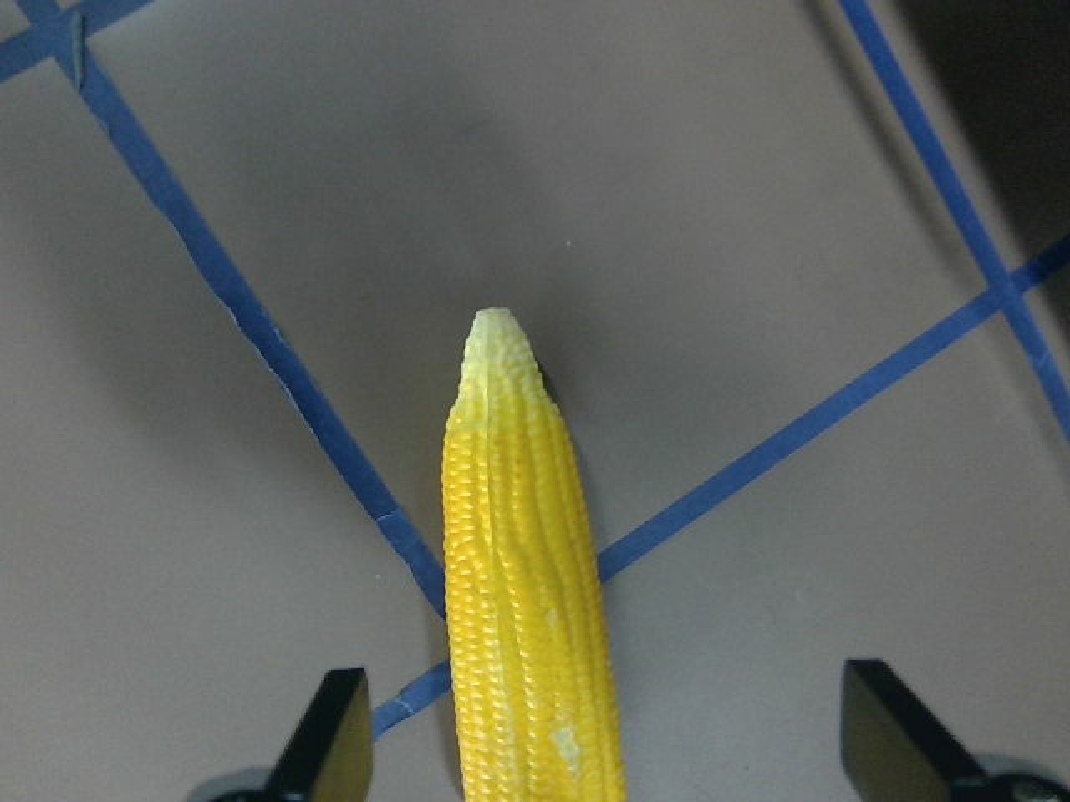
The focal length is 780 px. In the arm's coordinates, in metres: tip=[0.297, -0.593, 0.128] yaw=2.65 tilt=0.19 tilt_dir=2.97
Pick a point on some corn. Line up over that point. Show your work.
Corn: pixel (529, 644)
Spot straight below the gripper: (543, 588)
Offset right in the image ≈ -0.005 m
Offset up in the image ≈ -0.015 m
Image right, in the arm's axes = (cos(yaw), sin(yaw)) = (cos(2.65), sin(2.65)) = (-0.882, 0.472)
Image up, in the arm's axes = (-sin(yaw), cos(yaw)) = (-0.472, -0.882)
Move = offset right × image right + offset up × image up = -0.005 × (-0.882, 0.472) + (-0.015) × (-0.472, -0.882) = (0.011, 0.011) m
Target = tip + move = (0.297, -0.593) + (0.011, 0.011) = (0.308, -0.582) m
Length of the move = √(0.011² + 0.011²) = 0.016 m
Lined up to begin with (within 0.02 m)? 0.016 < 0.02, so yes
